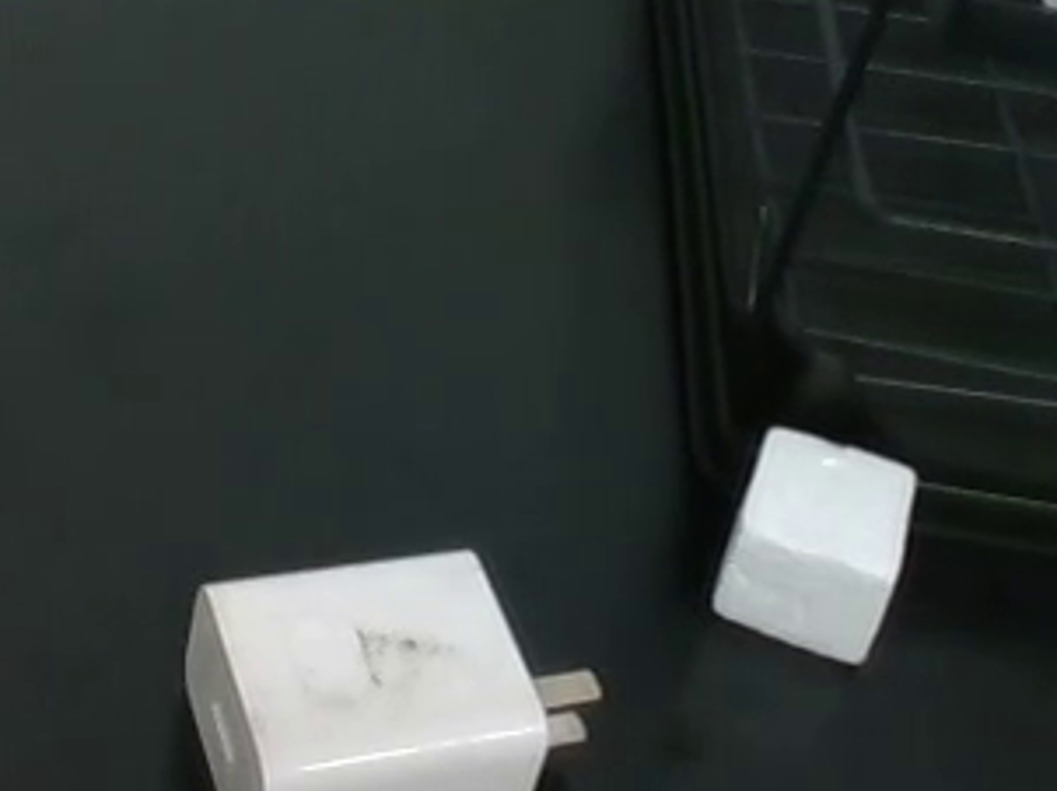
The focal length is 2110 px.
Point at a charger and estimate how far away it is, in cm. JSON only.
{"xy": [369, 701], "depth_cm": 37.4}
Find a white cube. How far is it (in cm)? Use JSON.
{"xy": [817, 544], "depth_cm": 42.3}
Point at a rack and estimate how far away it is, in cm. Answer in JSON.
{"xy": [988, 246], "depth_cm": 54.9}
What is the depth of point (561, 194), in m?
0.56
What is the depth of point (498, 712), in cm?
38.0
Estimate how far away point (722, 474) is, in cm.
47.5
